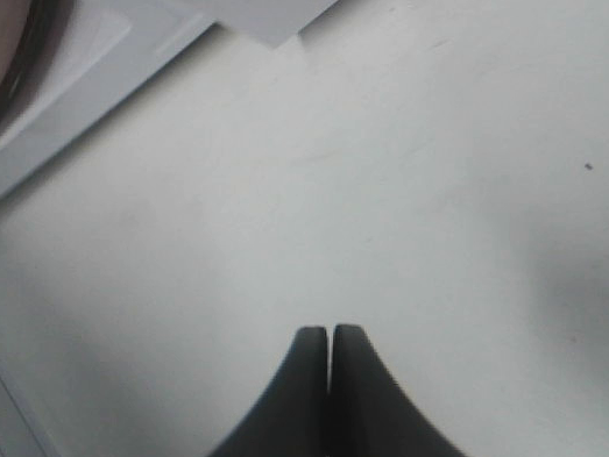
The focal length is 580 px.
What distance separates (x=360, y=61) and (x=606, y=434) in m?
0.159

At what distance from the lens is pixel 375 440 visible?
0.077 meters

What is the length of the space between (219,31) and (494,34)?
14.2 centimetres

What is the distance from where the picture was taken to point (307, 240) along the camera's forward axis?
241 mm

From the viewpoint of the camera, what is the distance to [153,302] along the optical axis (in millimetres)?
295

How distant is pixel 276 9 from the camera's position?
0.214m

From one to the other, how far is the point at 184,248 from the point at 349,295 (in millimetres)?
99

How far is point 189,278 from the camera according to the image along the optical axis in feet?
0.924

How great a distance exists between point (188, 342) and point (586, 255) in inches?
7.03

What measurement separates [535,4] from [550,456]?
0.481 feet

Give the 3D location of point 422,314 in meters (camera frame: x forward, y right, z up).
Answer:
(0.206, 0.042, -0.031)

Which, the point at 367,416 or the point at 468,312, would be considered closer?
the point at 367,416

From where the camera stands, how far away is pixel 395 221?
218 mm

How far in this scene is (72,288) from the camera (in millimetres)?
339

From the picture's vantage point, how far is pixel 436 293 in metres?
0.204

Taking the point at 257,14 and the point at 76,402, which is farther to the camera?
the point at 76,402

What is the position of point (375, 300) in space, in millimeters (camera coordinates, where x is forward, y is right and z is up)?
(219, 27, -27)

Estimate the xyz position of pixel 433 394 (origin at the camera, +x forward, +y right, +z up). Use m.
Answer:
(0.201, 0.045, -0.057)

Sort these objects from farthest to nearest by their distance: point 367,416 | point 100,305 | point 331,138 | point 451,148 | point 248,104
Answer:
point 100,305, point 248,104, point 331,138, point 451,148, point 367,416

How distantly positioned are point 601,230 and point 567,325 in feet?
0.100

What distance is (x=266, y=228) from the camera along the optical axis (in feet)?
0.839

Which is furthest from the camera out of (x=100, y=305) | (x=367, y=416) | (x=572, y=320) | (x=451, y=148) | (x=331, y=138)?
(x=100, y=305)

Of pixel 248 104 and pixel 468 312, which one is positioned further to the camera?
pixel 248 104
